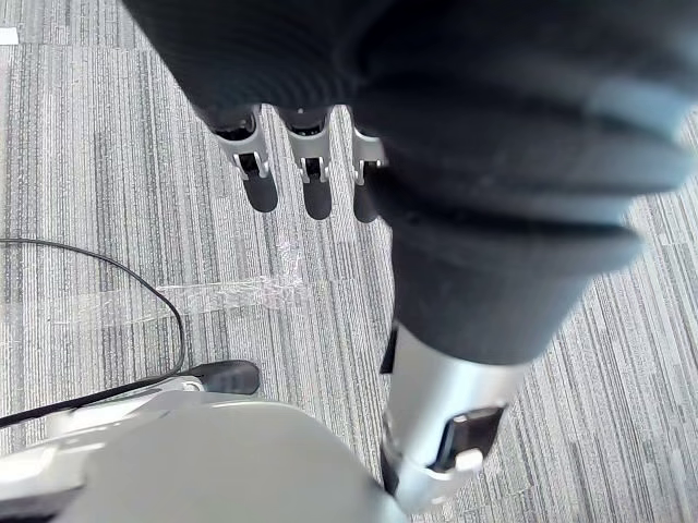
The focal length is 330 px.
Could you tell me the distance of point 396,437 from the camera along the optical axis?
0.268 ft

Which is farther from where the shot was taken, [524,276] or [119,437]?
[119,437]

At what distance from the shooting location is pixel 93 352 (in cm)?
49.1

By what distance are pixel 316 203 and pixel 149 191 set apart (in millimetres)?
448

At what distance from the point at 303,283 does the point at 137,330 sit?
26.5 cm

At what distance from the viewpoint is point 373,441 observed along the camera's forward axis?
1.926ft

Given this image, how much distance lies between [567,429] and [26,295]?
1.031 meters

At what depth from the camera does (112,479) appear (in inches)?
3.87

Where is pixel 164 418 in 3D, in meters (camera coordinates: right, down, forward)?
(-0.073, 0.055, 0.124)

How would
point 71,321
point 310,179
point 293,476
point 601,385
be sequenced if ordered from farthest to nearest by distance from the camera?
point 601,385 > point 71,321 > point 310,179 > point 293,476

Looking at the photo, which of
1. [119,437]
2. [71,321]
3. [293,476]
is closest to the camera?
[293,476]

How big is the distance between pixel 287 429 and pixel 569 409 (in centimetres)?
85.1

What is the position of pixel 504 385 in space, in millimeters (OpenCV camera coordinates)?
(27, 22, 63)

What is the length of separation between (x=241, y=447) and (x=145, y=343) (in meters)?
0.514

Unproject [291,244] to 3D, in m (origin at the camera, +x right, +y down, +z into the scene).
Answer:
(-0.123, -0.049, 0.602)

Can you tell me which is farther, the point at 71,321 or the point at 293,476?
the point at 71,321

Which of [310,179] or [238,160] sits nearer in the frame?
[238,160]

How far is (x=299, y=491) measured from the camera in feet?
0.284

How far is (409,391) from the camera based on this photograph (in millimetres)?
71

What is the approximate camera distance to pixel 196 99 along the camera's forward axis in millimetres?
73

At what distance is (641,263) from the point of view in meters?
0.978

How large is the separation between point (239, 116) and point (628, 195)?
0.303 ft

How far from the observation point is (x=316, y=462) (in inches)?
3.97
